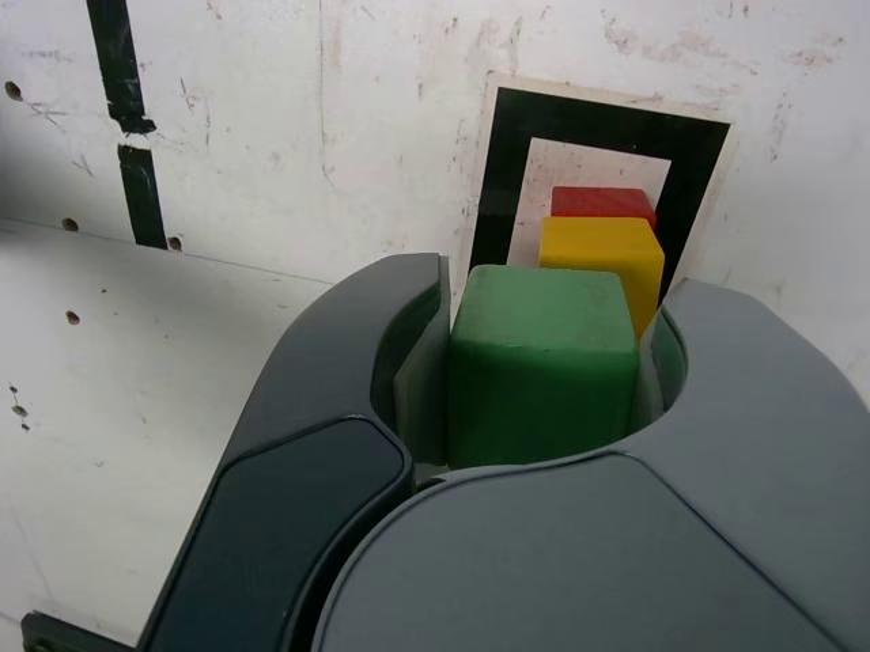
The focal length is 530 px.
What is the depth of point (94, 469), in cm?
42.3
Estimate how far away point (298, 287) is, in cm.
29.8
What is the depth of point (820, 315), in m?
0.249
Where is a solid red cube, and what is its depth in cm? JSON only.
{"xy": [601, 203], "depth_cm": 21.7}
